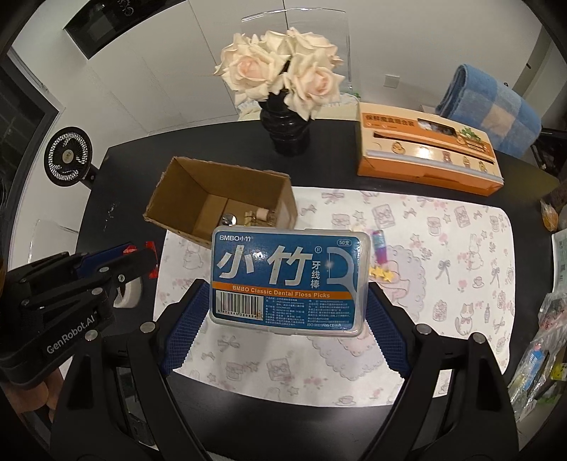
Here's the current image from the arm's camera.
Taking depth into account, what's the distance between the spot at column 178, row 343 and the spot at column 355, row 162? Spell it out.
Forty-one centimetres
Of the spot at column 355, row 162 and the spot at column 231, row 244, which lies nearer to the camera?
The spot at column 231, row 244
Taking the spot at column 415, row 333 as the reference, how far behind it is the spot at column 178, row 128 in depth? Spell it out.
One hundred forty-one centimetres
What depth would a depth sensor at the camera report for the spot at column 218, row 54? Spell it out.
Eighty-seven centimetres
